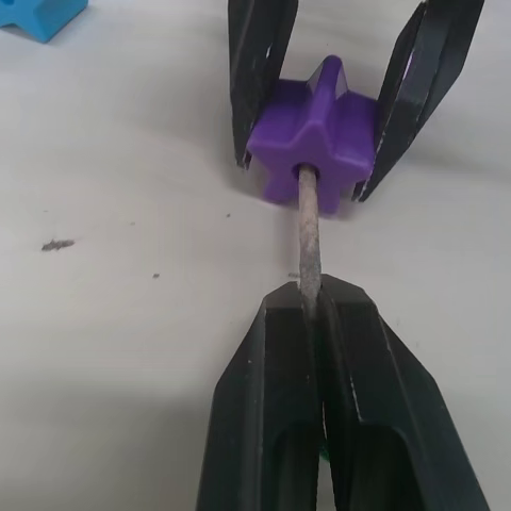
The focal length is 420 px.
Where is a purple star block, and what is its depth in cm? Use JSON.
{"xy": [315, 122], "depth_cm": 9.7}
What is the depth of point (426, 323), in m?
0.11
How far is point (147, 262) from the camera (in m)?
0.10
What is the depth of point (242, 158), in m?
0.11
